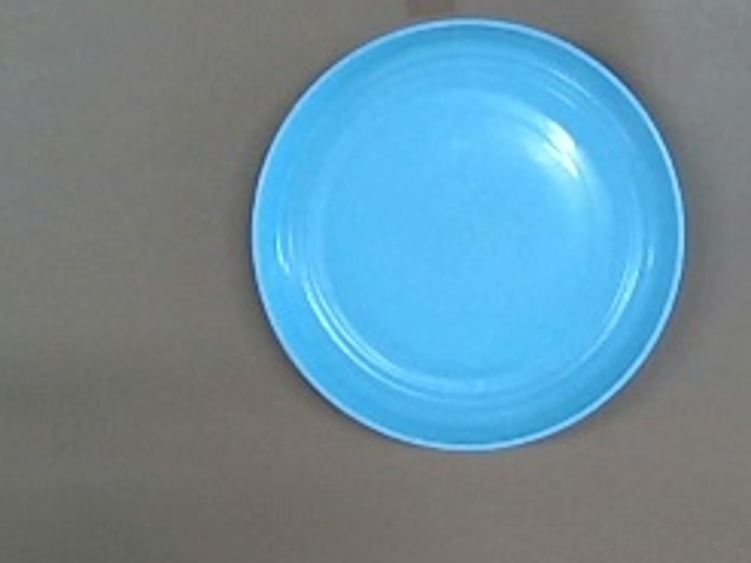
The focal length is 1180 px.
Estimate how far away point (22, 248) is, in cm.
56.4
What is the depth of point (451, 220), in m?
0.556
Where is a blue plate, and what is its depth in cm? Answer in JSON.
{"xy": [466, 238], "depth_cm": 55.7}
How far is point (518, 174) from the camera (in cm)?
55.5
